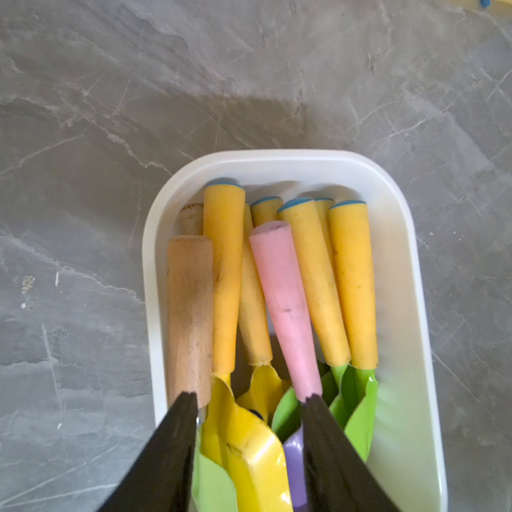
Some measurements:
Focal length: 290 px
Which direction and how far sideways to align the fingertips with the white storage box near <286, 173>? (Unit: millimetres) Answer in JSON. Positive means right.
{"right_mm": 26}
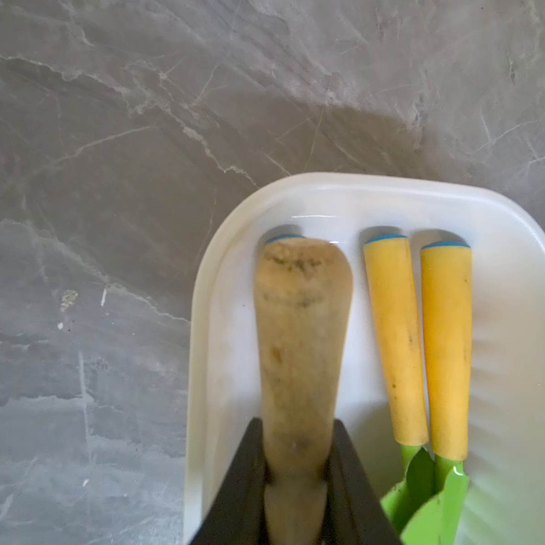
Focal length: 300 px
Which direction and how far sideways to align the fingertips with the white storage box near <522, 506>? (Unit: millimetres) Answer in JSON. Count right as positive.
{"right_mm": 115}
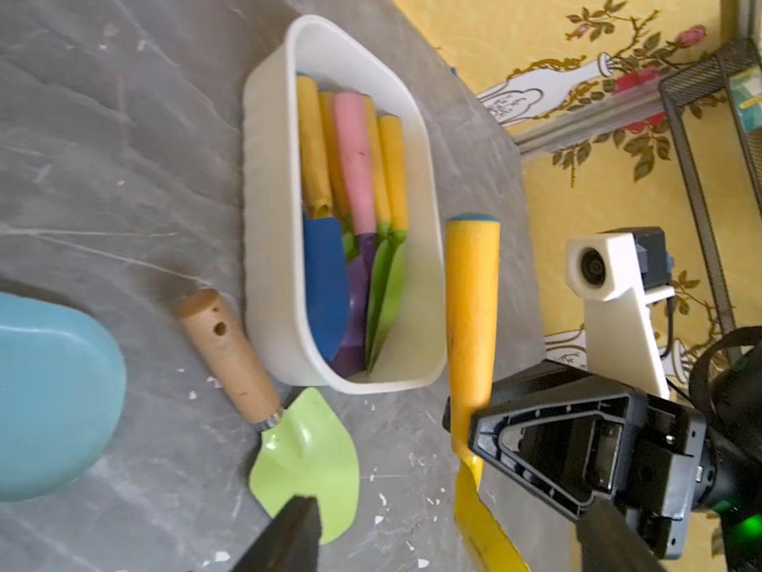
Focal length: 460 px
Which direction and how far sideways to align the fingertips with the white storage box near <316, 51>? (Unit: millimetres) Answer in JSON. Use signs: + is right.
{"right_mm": -92}
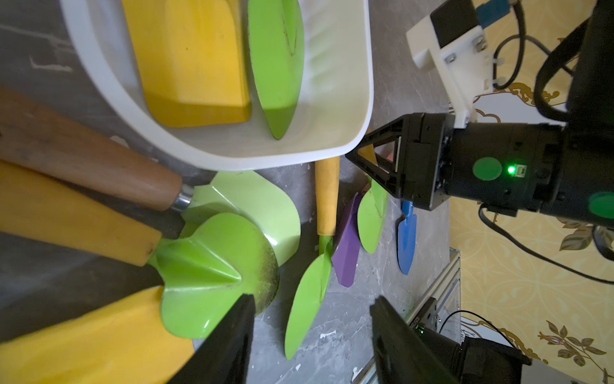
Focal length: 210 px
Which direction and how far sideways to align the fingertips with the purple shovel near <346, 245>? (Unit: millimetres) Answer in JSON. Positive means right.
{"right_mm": 42}
